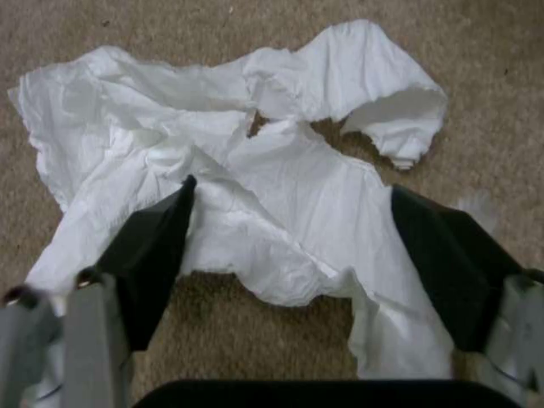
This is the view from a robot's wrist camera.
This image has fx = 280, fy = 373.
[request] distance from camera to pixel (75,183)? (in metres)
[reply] 0.135 metres
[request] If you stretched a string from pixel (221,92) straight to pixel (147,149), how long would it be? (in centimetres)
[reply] 4.5 centimetres
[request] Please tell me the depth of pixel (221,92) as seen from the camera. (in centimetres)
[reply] 14.9 centimetres
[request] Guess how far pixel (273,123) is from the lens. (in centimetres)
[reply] 14.7 centimetres
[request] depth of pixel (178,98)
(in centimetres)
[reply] 14.8 centimetres
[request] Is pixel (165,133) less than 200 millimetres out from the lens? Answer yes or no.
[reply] yes
